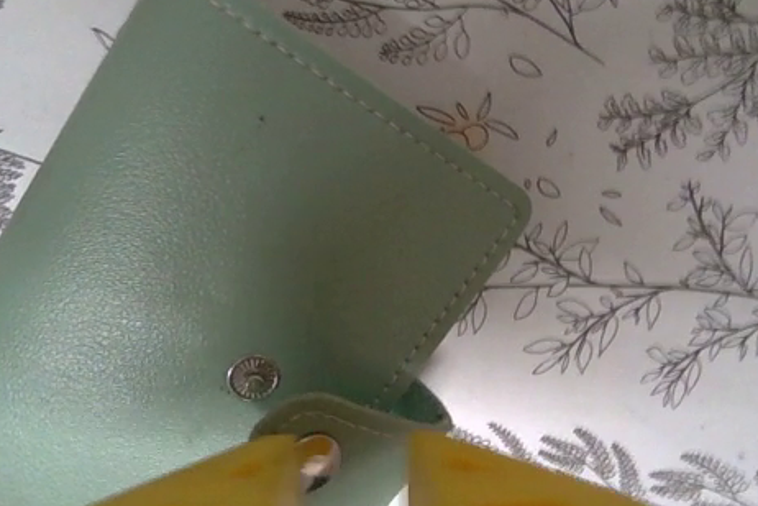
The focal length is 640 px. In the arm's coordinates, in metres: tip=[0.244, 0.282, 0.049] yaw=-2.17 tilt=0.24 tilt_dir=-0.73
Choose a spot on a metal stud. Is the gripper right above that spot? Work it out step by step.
Metal stud: pixel (253, 378)
Spot straight below the gripper: (350, 440)
Error right in the picture ≈ -0.016 m
Error up in the picture ≈ 0.006 m
Picture right, in the arm's axes = (cos(yaw), sin(yaw)) = (cos(-2.17), sin(-2.17)) = (-0.564, -0.826)
Picture up, in the arm's axes = (-sin(yaw), cos(yaw)) = (0.826, -0.564)
Move = error right × picture right + error up × picture up = -0.016 × (-0.564, -0.826) + 0.006 × (0.826, -0.564) = (0.014, 0.010) m
Goal = tip + move = (0.244, 0.282) + (0.014, 0.010) = (0.258, 0.292) m
Length of the move = √(0.014² + 0.010²) = 0.017 m
Lined up (within 0.02 m)? 0.017 < 0.02, so yes
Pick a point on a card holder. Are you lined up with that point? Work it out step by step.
Card holder: pixel (243, 250)
Spot straight below the gripper: (350, 440)
Error right in the picture ≈ -0.017 m
Error up in the picture ≈ 0.028 m
Picture right, in the arm's axes = (cos(yaw), sin(yaw)) = (cos(-2.17), sin(-2.17)) = (-0.564, -0.826)
Picture up, in the arm's axes = (-sin(yaw), cos(yaw)) = (0.826, -0.564)
Move = error right × picture right + error up × picture up = -0.017 × (-0.564, -0.826) + 0.028 × (0.826, -0.564) = (0.033, -0.002) m
Goal = tip + move = (0.244, 0.282) + (0.033, -0.002) = (0.277, 0.280) m
Length of the move = √(0.033² + (-0.002)²) = 0.033 m
Lined up (within 0.02 m)? 0.033 ≥ 0.02, so no
